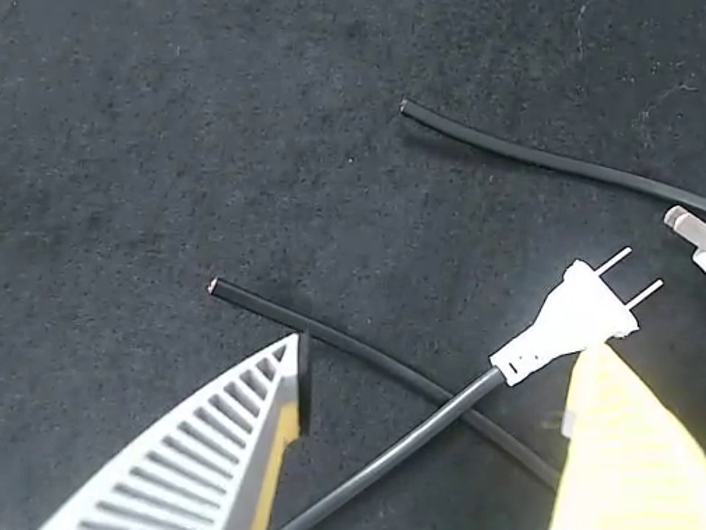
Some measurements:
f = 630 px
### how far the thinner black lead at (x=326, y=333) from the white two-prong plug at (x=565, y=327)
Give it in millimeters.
67

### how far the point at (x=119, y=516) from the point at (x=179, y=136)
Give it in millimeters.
147

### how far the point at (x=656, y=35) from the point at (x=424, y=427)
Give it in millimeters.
149

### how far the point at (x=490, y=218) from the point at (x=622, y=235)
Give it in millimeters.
39

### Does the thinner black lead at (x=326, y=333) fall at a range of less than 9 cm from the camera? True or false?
False.

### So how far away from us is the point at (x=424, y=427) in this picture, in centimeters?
17.5

